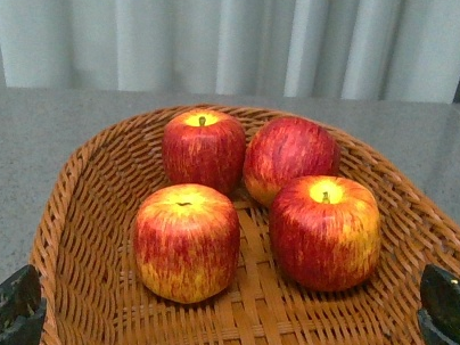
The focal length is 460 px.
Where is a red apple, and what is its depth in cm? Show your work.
Position in the image: (203, 140)
Edges: (162, 141), (244, 157)
Size in the image = √((244 − 162)² + (157 − 141)²) = 84 px
Physical size ≈ 6.4 cm
Depth = focal length × physical size ÷ size in the image = 460 × 6.4 ÷ 84 = 35.0 cm
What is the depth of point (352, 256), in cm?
26.0
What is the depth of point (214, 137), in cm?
34.0
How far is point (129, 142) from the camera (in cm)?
38.5
